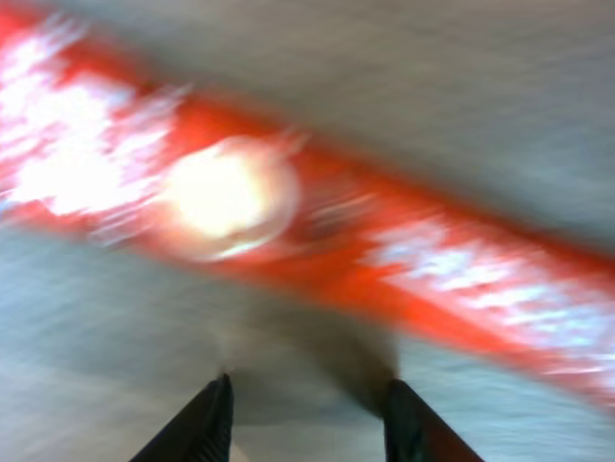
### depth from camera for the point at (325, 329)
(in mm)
91 millimetres

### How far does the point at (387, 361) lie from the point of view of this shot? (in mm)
94 millimetres

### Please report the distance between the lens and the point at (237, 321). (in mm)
90 millimetres

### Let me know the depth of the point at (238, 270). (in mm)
85 millimetres

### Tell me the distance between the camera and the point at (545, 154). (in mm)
80 millimetres

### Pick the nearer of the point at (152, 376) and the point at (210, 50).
the point at (210, 50)

